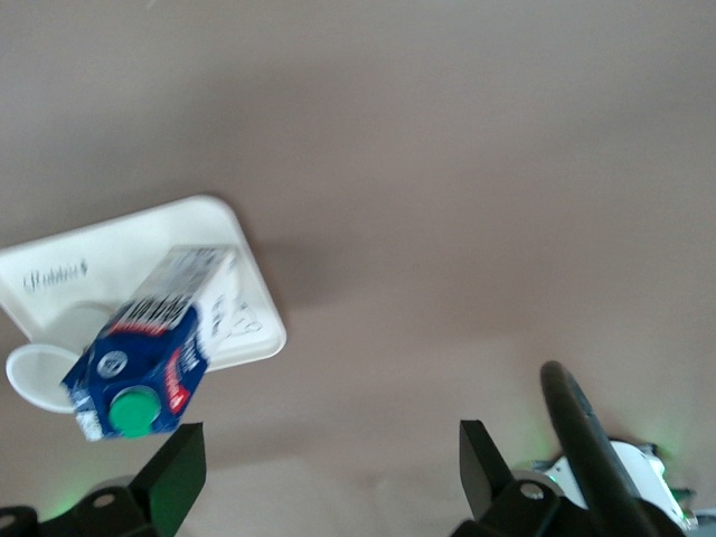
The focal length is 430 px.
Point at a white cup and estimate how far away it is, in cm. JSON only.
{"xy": [36, 368], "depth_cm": 48.0}
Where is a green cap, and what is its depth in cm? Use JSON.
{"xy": [135, 407], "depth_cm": 31.8}
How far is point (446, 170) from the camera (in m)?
0.441
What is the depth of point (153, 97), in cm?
40.5
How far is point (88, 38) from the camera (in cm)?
38.0
